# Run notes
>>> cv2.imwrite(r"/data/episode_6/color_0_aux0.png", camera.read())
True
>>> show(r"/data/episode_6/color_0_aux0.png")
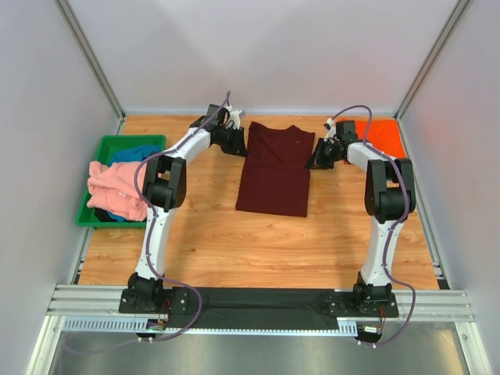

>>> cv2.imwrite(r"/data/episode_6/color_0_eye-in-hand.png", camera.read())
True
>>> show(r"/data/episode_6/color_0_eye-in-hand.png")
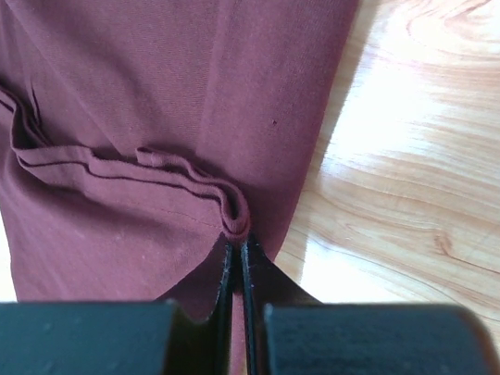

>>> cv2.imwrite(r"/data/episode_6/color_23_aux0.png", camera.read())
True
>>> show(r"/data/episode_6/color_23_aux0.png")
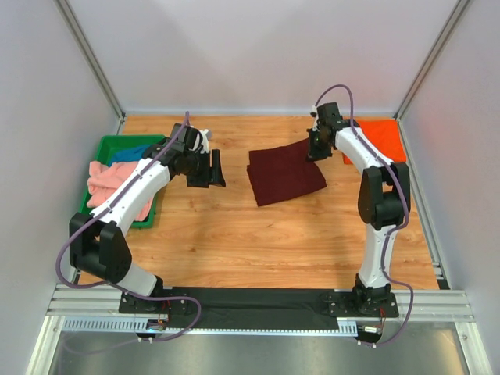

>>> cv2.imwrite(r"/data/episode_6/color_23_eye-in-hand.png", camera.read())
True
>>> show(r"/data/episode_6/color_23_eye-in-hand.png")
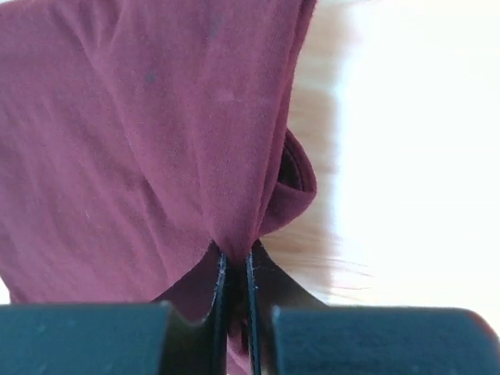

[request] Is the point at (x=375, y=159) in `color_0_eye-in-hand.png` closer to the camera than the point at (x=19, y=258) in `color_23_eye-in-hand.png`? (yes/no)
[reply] yes
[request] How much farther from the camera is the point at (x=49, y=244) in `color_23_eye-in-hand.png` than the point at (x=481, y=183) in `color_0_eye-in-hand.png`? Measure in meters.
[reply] 0.148 metres
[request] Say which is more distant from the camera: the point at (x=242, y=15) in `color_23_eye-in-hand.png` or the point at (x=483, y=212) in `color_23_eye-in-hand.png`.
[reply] the point at (x=483, y=212) in `color_23_eye-in-hand.png`
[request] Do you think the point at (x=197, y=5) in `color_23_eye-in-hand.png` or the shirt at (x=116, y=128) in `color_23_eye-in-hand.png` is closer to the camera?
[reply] the point at (x=197, y=5) in `color_23_eye-in-hand.png`
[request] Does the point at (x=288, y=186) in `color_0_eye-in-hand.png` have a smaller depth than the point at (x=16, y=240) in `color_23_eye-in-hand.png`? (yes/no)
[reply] yes
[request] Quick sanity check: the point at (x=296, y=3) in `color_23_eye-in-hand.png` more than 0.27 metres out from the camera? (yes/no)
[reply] no
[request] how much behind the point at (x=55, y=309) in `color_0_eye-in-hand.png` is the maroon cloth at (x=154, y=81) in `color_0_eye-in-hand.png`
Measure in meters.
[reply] 0.134 metres
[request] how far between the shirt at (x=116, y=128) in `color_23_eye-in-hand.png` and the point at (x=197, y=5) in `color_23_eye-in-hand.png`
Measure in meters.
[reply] 0.087 metres
